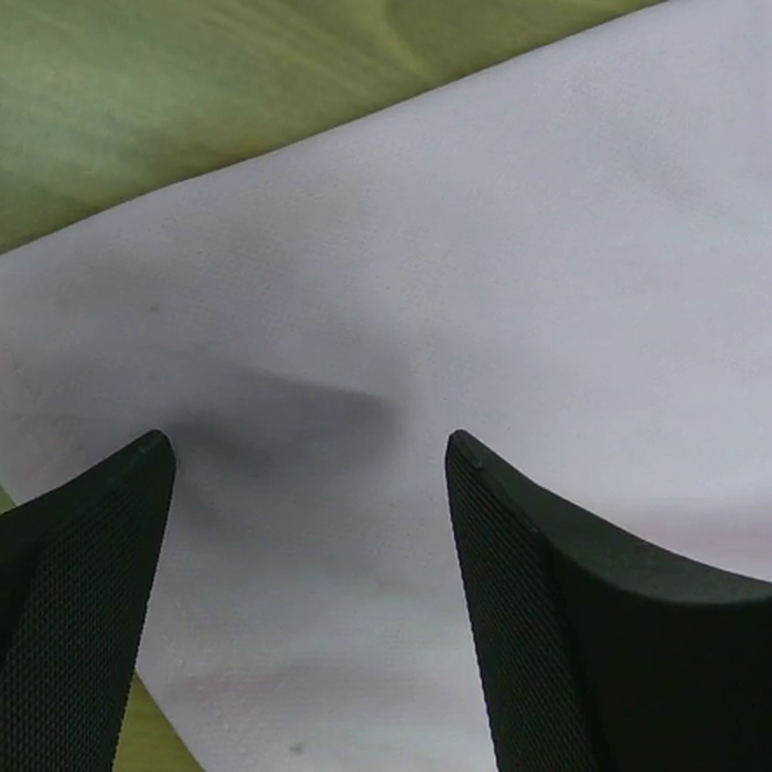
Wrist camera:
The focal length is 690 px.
Measured left/right from the fingertips, the cloth located at <598, 255> sits 7 centimeters to the right.
In the pointing direction, the distance still to close between the jaws and the cloth located at <598, 255> is 4 centimeters.
